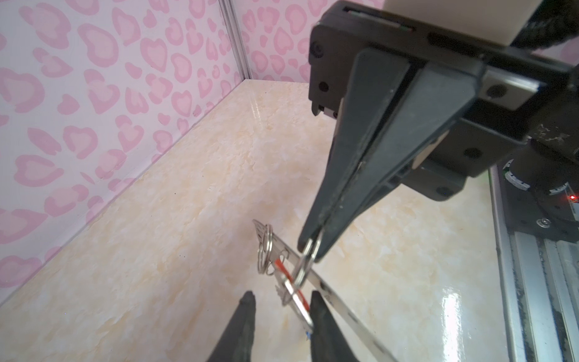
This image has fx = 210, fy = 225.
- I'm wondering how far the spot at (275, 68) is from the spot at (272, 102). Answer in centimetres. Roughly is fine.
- roughly 20 cm
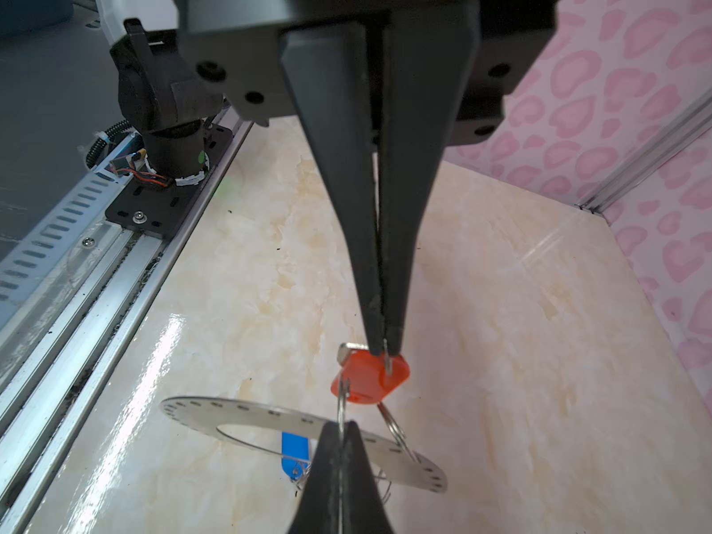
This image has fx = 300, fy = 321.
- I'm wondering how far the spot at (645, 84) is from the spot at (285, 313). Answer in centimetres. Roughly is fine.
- roughly 70 cm
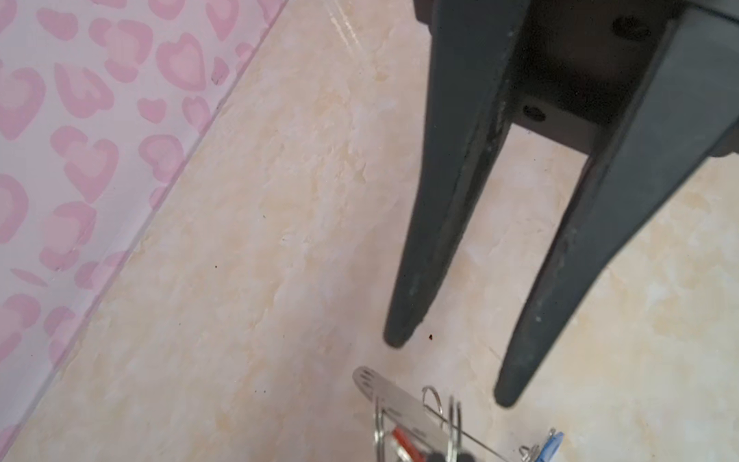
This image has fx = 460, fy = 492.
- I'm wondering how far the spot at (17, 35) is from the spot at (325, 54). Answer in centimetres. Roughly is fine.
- roughly 32 cm
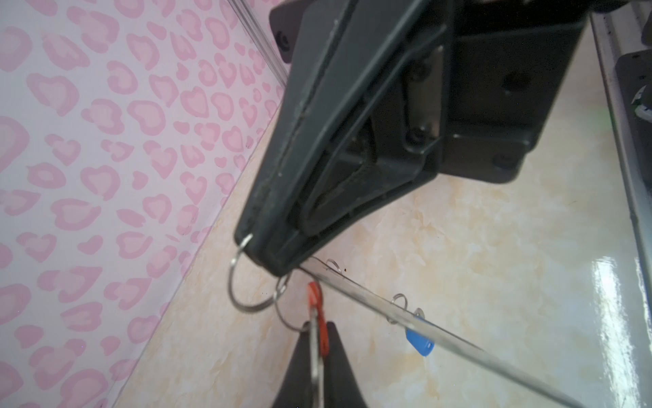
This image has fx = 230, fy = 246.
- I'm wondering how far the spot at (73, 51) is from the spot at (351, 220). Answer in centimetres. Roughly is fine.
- roughly 63 cm
